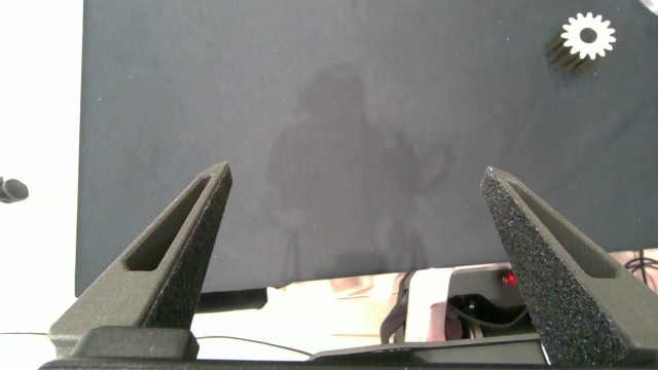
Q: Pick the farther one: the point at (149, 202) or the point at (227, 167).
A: the point at (149, 202)
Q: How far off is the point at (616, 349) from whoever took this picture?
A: approximately 6.5 cm
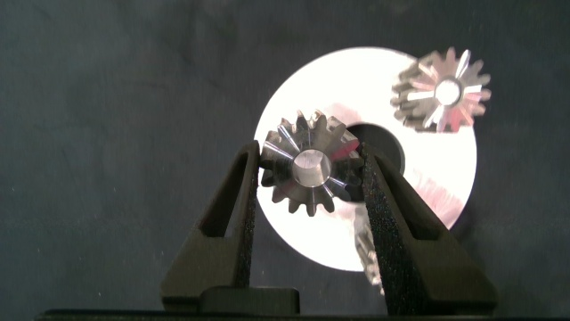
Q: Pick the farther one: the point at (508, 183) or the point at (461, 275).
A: the point at (508, 183)
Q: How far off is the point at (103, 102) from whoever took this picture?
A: approximately 18.1 cm
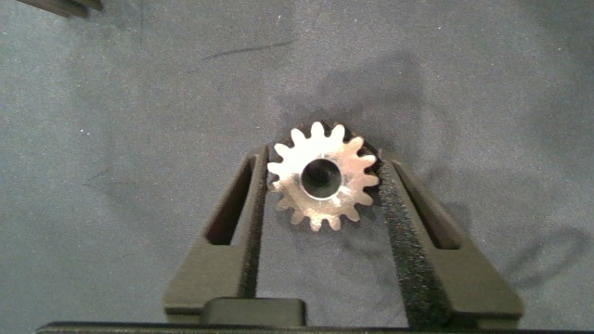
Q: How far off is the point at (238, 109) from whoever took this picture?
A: approximately 13.3 cm
